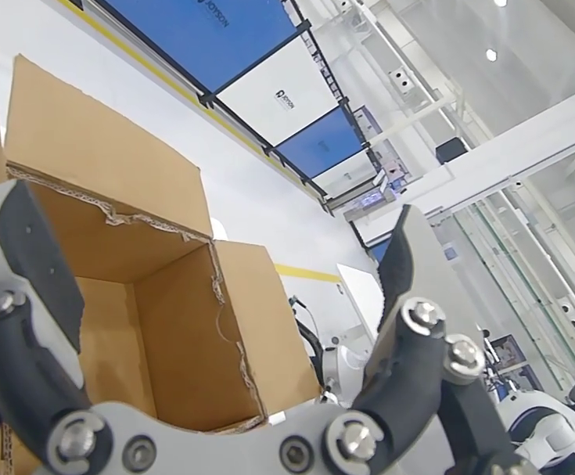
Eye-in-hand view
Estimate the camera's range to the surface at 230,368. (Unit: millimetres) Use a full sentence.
The camera is separated from the surface at 230,368 by 479 millimetres.
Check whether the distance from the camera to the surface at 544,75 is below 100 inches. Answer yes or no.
no
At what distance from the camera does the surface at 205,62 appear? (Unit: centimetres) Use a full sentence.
Relative to the camera, the surface at 205,62 sits at a depth of 264.0 centimetres.
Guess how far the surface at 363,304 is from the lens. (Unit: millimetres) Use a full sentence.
Along the camera's viewing axis, the surface at 363,304 is 1791 millimetres out.
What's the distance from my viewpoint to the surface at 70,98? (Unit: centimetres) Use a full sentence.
The surface at 70,98 sits 33.8 centimetres from the camera.
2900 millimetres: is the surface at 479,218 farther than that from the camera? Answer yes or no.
yes
